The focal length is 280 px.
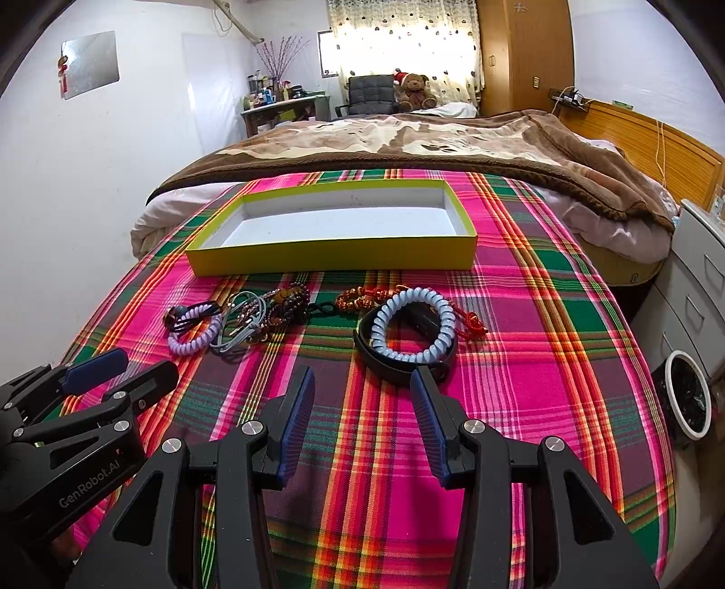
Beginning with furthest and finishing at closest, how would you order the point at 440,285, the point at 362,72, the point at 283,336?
the point at 362,72
the point at 440,285
the point at 283,336

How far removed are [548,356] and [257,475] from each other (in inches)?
7.26

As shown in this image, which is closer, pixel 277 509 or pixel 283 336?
pixel 277 509

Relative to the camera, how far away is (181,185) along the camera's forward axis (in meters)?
0.652

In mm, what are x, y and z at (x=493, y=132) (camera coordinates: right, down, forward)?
(708, -919, 1156)

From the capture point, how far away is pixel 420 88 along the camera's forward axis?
188.3 centimetres

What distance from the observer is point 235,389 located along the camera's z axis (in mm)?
162

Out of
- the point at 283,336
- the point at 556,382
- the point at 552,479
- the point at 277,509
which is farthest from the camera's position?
the point at 283,336

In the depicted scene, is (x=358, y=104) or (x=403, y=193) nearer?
(x=403, y=193)

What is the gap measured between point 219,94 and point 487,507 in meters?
2.612

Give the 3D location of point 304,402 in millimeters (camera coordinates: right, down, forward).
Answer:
(-21, 37, 99)

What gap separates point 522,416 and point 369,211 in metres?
0.273

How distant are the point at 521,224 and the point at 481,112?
2475 millimetres

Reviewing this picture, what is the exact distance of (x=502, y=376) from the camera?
0.153 metres

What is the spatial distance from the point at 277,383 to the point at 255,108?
8.778 feet

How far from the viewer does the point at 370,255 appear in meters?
0.227

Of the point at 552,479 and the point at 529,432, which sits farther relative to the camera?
the point at 529,432

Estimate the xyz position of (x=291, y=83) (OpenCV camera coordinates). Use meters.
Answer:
(-0.675, -2.175, 2.043)

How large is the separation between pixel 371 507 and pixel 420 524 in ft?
0.082

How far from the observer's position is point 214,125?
1633 mm

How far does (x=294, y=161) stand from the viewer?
0.603m

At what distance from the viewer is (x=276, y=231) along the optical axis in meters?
0.308

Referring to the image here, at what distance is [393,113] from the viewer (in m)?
1.969
